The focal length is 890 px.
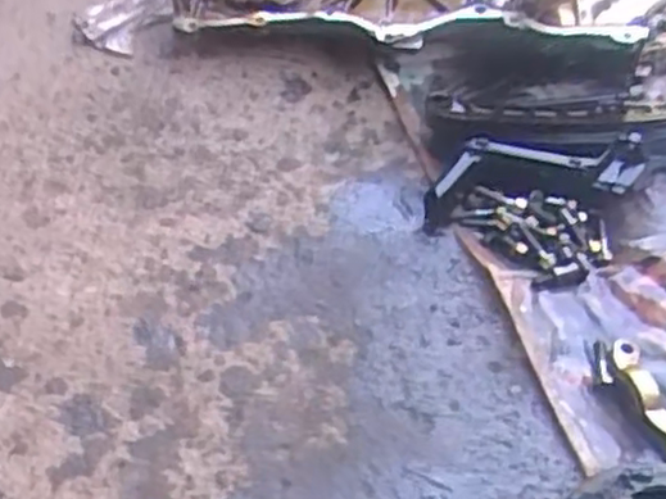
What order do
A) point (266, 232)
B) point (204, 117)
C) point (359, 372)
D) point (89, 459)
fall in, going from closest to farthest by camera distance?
point (89, 459), point (359, 372), point (266, 232), point (204, 117)

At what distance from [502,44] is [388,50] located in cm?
9.7

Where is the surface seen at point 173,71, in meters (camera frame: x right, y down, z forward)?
(-0.143, -0.161, 0.795)

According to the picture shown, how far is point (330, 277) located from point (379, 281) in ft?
0.117

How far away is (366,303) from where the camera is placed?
64.7 cm

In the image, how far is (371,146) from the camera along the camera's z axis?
2.459 ft

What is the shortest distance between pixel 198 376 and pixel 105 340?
0.071m

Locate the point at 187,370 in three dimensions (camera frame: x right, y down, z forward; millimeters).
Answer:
(-98, 82, 598)

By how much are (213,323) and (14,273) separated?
0.155 metres

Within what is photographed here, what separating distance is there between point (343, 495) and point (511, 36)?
40.7cm

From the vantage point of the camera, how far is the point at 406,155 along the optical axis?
2.456ft

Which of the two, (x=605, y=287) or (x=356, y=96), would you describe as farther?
(x=356, y=96)

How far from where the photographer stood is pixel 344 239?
686mm

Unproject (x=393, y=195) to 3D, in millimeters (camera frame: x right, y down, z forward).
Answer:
(47, -43, 718)

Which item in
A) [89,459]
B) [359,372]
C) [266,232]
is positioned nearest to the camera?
[89,459]

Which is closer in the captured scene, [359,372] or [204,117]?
[359,372]

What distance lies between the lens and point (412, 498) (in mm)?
557

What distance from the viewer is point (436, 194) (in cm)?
69.9

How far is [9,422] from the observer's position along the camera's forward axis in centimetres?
56.1

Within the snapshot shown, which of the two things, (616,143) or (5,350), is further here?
(616,143)

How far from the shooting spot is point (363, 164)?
2.425ft

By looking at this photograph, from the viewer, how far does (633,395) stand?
60.5 cm

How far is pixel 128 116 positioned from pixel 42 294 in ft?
0.648
